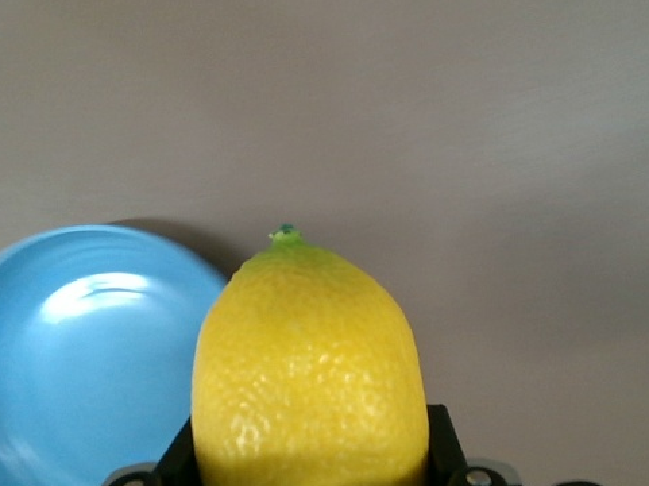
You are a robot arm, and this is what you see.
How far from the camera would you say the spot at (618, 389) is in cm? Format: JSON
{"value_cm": 29.1}
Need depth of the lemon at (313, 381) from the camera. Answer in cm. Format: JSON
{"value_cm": 11.2}
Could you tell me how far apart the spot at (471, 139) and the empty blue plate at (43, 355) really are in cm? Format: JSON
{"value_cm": 28.2}
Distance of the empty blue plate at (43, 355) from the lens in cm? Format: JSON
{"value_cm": 32.2}
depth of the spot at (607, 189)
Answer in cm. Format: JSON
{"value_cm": 28.0}
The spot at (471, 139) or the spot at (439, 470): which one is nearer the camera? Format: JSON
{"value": "spot at (439, 470)"}
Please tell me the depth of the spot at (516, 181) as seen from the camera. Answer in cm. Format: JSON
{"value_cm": 28.6}
